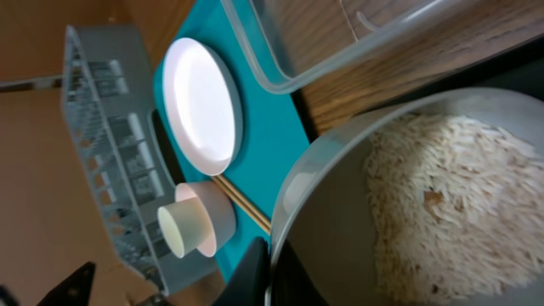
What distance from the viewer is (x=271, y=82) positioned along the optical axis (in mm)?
148

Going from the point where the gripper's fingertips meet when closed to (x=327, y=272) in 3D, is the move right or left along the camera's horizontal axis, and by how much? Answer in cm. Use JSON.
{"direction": "right", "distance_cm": 2.8}

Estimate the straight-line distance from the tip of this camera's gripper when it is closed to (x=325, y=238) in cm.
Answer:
4.3

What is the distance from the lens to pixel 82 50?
0.44m

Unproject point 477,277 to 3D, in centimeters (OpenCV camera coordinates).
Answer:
(8.7, 5.3, 11.5)

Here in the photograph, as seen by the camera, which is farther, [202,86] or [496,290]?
[202,86]

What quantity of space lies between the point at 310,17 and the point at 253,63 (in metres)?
0.11

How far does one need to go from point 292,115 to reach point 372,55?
3.78 inches

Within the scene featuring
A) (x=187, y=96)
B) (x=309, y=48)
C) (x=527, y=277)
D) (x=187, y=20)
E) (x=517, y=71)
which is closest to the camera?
(x=527, y=277)

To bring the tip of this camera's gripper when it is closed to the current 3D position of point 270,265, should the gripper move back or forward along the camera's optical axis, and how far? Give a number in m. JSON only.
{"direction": "back", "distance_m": 0.019}

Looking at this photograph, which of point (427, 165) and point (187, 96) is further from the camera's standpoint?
point (187, 96)

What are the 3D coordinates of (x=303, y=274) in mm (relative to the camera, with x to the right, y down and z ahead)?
(8, 30, 68)

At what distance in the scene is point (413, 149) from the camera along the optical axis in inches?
4.82

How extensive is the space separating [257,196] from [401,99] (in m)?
0.22

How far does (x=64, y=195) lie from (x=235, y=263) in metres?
0.69

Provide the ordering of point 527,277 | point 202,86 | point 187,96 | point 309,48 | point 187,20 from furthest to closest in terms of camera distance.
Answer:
point 187,96 > point 202,86 > point 187,20 > point 309,48 > point 527,277

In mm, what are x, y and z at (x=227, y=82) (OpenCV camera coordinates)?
(-47, -77, 309)

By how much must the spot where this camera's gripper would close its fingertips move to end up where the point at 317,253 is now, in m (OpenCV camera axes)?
(0.022, 0.012, 0.033)

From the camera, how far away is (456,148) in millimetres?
116

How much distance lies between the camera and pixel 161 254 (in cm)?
46.6

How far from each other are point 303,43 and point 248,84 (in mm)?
89

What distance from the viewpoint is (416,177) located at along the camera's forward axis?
0.415ft

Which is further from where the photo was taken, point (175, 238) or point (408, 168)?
point (175, 238)

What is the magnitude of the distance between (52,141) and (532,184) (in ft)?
3.45

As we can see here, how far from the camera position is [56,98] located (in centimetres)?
84.4

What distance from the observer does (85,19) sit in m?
0.59

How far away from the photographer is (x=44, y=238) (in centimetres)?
80.7
